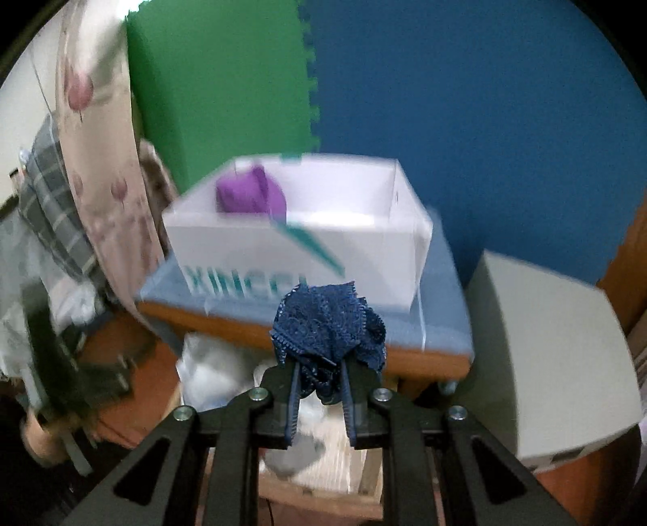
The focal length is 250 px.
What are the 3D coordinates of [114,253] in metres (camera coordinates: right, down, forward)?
(-0.641, -0.082, 0.579)

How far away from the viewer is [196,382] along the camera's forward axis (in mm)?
357

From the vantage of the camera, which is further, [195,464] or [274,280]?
[274,280]

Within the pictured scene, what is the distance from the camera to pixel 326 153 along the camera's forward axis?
0.537 m

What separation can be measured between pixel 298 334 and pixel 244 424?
0.047 meters

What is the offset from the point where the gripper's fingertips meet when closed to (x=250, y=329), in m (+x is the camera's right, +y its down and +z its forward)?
(-0.080, 0.021, 0.143)

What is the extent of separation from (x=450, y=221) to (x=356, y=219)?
273 mm

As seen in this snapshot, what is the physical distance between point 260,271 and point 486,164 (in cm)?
51.6

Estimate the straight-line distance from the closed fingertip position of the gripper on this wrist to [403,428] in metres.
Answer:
0.074

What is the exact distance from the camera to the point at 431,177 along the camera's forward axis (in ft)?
1.599

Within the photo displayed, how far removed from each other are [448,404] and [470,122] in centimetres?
59.3

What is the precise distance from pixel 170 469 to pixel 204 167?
791 millimetres

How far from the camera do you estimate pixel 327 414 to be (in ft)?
1.291

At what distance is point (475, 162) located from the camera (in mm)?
421

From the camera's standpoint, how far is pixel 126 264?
61.2 centimetres

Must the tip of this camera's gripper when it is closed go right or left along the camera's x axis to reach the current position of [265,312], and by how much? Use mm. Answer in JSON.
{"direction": "left", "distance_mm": 62}

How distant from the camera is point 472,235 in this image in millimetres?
539

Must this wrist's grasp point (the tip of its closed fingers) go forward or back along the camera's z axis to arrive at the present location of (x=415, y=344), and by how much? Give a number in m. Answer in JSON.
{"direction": "forward", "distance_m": 0.115}

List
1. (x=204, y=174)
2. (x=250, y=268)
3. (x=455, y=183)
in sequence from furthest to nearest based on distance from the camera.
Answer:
1. (x=204, y=174)
2. (x=455, y=183)
3. (x=250, y=268)

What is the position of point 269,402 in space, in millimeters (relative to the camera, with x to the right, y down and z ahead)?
(-16, 41, 74)

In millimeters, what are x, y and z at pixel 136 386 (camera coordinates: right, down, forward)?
(-646, 380, 642)

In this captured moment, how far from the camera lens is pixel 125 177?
527 mm

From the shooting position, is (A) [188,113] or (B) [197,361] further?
(A) [188,113]

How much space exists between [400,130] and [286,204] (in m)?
0.294

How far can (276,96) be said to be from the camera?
46.6 centimetres

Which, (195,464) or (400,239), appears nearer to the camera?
(195,464)

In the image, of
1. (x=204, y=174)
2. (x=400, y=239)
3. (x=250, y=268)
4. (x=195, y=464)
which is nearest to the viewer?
(x=195, y=464)
